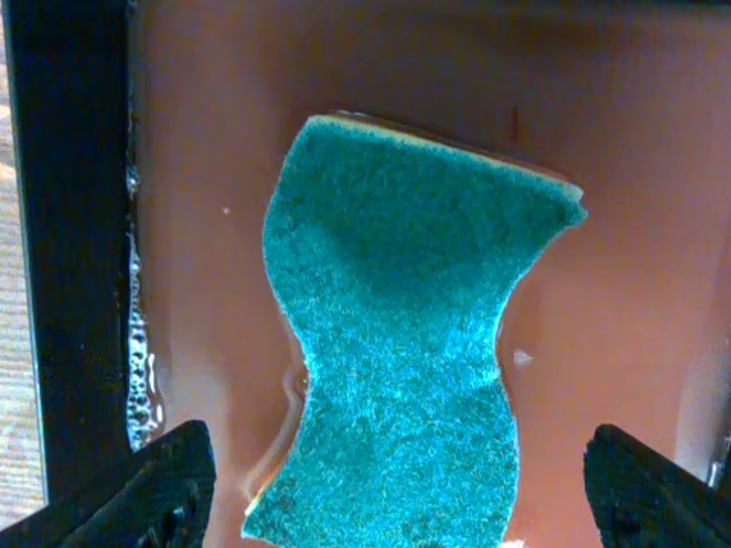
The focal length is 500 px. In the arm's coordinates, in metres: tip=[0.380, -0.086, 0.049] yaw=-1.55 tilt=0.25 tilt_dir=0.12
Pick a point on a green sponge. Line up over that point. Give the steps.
Green sponge: pixel (411, 226)
Where the gripper would land: (398, 387)
Error right in the image ≈ 0.003 m
Error up in the image ≈ 0.040 m
Image right, in the arm's axes = (cos(yaw), sin(yaw)) = (cos(-1.55), sin(-1.55)) = (0.021, -1.000)
Image up, in the arm's axes = (-sin(yaw), cos(yaw)) = (1.000, 0.021)
Move = error right × image right + error up × image up = 0.003 × (0.021, -1.000) + 0.040 × (1.000, 0.021) = (0.040, -0.002) m
Goal = tip + move = (0.380, -0.086) + (0.040, -0.002) = (0.420, -0.088) m
Distance to move = √(0.040² + (-0.002)²) = 0.040 m
Lined up to begin with (within 0.02 m)? 0.040 ≥ 0.02, so no
